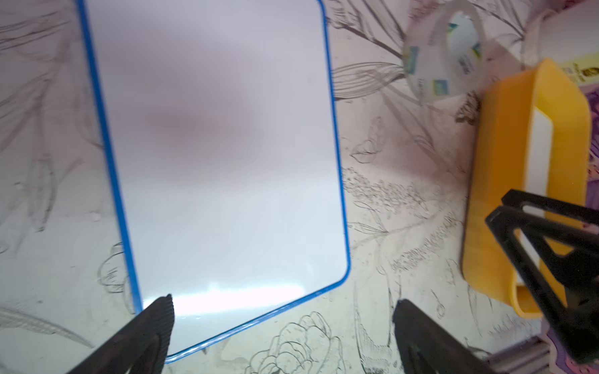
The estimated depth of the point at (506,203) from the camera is 23.4 centimeters.
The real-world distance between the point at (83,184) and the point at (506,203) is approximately 36.5 centimeters.
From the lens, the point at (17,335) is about 13.8 centimeters away.
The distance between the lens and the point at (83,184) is 15.1 centimeters.
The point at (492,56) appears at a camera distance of 42.2 centimeters.
